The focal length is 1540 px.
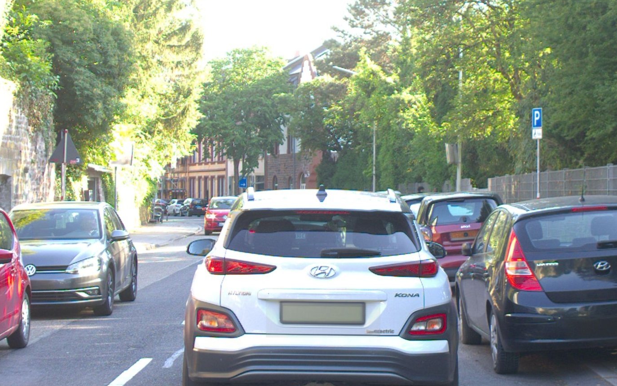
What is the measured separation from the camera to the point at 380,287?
937 cm

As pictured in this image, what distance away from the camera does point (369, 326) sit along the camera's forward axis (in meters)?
9.32

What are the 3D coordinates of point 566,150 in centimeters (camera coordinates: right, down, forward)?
(576, -94, 3459)

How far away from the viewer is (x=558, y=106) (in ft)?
125

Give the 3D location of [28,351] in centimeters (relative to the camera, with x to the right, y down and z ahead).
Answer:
(-269, 151, 1470)

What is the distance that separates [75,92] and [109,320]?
21620mm

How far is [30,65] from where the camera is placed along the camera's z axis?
112 feet

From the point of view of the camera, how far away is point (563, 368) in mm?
13698

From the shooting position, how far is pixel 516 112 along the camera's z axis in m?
43.7

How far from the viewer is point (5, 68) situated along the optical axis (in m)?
32.5

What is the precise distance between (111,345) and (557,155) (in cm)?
2206

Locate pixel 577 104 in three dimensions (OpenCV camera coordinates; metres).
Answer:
(5.41, -1.78, 31.15)

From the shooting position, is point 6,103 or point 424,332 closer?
point 424,332

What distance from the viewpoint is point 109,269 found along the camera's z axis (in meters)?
19.1

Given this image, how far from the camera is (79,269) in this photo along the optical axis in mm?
18681

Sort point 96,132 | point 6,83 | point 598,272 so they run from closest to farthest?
point 598,272
point 6,83
point 96,132

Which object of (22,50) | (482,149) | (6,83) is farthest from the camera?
(482,149)

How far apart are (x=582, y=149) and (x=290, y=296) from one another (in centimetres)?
2553

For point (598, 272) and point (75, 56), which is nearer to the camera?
point (598, 272)

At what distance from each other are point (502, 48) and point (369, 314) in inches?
1487

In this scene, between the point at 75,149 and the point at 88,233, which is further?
the point at 75,149

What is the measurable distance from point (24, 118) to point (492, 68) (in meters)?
18.8

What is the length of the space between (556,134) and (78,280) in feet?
54.5
